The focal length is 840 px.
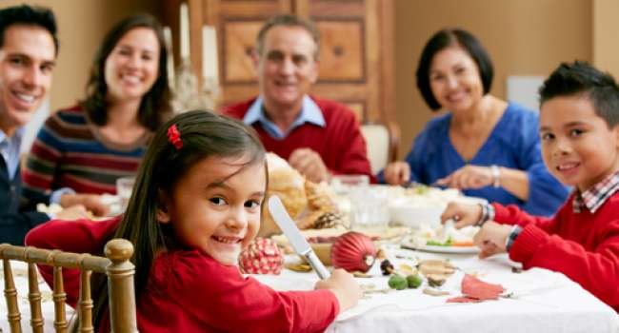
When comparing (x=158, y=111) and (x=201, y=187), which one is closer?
(x=201, y=187)

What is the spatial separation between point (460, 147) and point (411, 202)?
86 centimetres

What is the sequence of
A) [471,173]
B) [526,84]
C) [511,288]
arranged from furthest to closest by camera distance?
[526,84], [471,173], [511,288]

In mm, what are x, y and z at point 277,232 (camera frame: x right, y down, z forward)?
(-67, 138, 1761)

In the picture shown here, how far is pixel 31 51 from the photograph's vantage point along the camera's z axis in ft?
7.34

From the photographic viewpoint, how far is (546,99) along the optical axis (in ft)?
5.53

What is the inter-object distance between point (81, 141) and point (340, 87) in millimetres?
1939

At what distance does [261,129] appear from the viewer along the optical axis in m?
3.02

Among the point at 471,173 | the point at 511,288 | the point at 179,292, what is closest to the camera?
the point at 179,292

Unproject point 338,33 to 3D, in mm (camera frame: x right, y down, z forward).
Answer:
(150, -684, 4336)

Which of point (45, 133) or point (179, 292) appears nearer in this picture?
point (179, 292)

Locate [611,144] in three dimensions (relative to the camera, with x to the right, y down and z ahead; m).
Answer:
(0.59, -0.04, 1.63)

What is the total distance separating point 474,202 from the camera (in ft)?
6.43

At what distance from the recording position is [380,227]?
1.91 metres

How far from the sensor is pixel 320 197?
181 cm

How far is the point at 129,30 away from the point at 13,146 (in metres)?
0.62

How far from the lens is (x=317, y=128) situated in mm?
3018

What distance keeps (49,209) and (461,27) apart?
320cm

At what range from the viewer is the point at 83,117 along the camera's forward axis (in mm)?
2695

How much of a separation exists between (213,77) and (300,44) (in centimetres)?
50

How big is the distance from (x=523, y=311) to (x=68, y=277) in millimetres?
646

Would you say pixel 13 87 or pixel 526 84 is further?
pixel 526 84

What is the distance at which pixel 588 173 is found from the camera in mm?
1639
